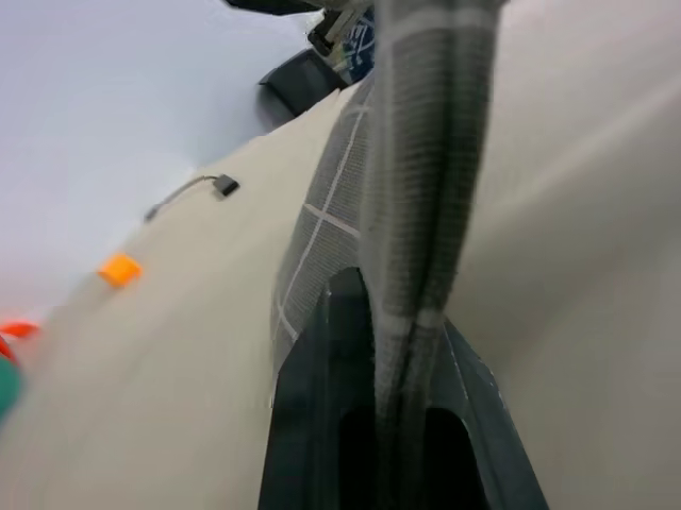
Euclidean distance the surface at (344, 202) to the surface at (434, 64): 6 cm.
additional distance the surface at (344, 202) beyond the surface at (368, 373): 5 cm.
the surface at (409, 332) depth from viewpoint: 6 cm.
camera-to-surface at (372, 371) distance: 6 cm.
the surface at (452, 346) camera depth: 7 cm.
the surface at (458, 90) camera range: 6 cm.
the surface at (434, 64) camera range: 6 cm.
